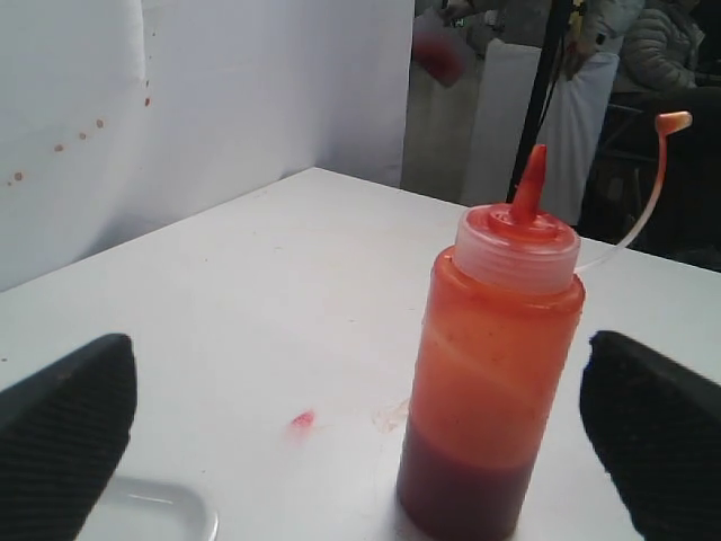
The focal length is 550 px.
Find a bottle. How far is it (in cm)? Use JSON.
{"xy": [492, 371], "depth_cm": 25.4}
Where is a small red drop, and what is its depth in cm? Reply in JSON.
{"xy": [301, 422], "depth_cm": 37.9}
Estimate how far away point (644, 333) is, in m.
0.51
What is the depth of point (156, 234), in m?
0.62
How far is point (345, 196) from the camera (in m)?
0.77
